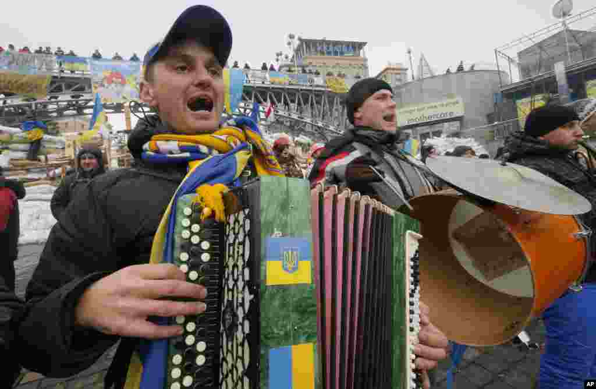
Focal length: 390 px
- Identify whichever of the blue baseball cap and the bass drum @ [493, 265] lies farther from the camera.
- The bass drum
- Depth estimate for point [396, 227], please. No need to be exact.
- 37 inches
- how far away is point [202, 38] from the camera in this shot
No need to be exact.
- 38 inches
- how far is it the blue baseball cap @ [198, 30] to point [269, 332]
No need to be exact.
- 29 inches
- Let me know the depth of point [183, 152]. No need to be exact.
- 36 inches
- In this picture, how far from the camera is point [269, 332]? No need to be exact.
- 25 inches
